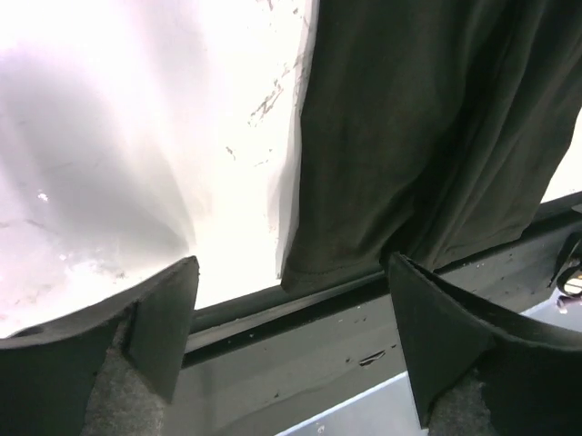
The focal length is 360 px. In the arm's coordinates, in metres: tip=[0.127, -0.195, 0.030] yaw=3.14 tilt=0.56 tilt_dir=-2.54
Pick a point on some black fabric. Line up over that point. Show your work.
Black fabric: pixel (441, 108)
Going straight down, the gripper lands at: (267, 233)
Error right in the image: about 0.085 m
Error up in the image: about 0.050 m
Image right, in the arm's axes = (cos(yaw), sin(yaw)) = (cos(3.14), sin(3.14)) = (-1.000, 0.002)
Image up, in the arm's axes = (-sin(yaw), cos(yaw)) = (-0.002, -1.000)
Move = error right * image right + error up * image up = 0.085 * (-1.000, 0.002) + 0.050 * (-0.002, -1.000) = (-0.085, -0.050) m
Target = tip + move = (0.127, -0.195) + (-0.085, -0.050) = (0.042, -0.245) m
Length of the move = sqrt((-0.085)^2 + (-0.050)^2) = 0.099 m
Lined up before moving (within 0.02 m)? 0.099 >= 0.02, so no
